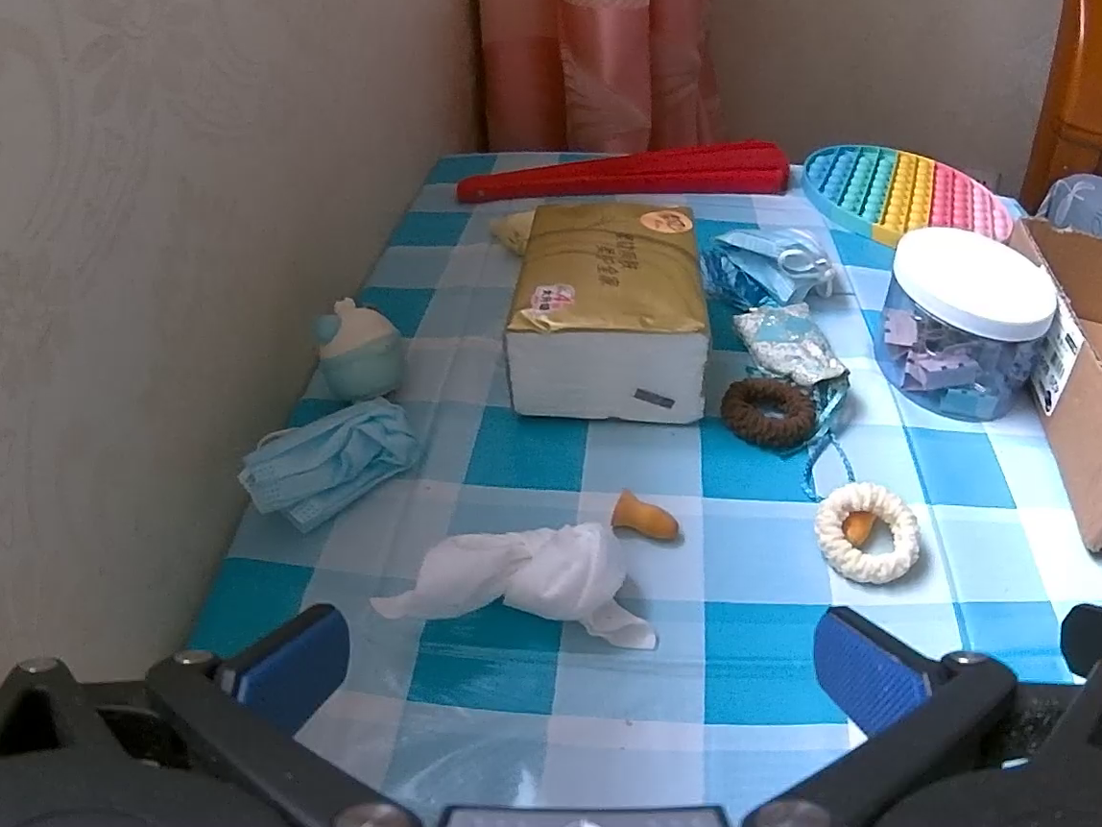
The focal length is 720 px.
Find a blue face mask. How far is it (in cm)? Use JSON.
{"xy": [310, 471], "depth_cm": 30.7}
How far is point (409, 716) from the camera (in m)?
0.250
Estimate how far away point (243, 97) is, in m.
0.285
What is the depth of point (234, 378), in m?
0.316
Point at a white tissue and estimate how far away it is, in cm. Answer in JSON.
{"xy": [561, 575], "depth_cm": 26.0}
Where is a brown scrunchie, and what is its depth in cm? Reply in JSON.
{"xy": [769, 432], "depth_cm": 34.1}
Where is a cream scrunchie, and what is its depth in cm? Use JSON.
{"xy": [859, 497], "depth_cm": 29.3}
